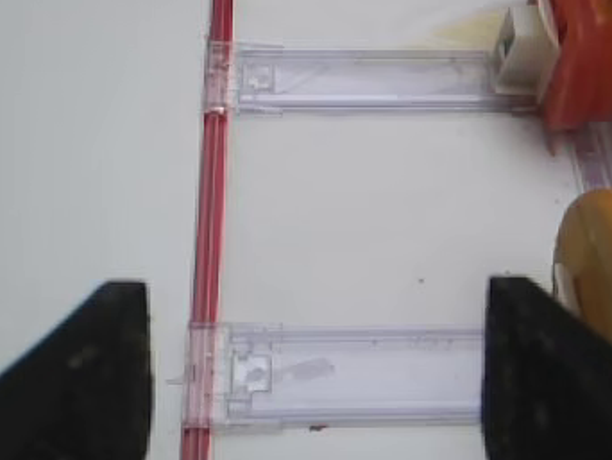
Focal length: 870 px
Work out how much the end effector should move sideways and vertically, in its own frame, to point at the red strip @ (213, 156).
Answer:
4.3 centimeters left, 7.9 centimeters down.
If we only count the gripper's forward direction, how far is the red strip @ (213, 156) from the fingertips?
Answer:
~25.4 centimeters.
